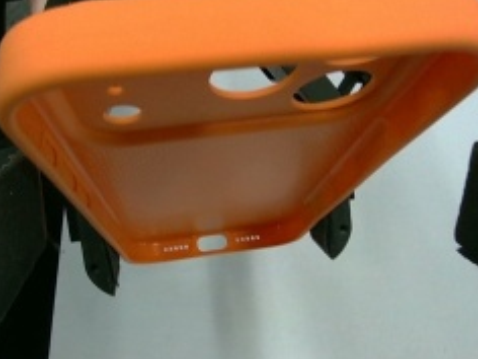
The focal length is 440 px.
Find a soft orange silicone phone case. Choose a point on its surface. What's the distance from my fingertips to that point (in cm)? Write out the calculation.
Where the fingertips would meet: at (244, 157), depth ≈ 11.2 cm
Soft orange silicone phone case: at (203, 167), depth ≈ 9.9 cm
Forward = object depth - fingertip depth = 9.9 - 11.2 = -1.3 cm
Right of the fingertips ≈ -1.0 cm
Down from the fingertips ≈ 0.2 cm
Total distance = √(forward² + right² + down²) = √((-1.3)² + (-1.0)² + 0.2²) = 1.7 cm
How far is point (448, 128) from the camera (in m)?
0.302
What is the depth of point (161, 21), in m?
0.060
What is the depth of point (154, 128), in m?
0.083
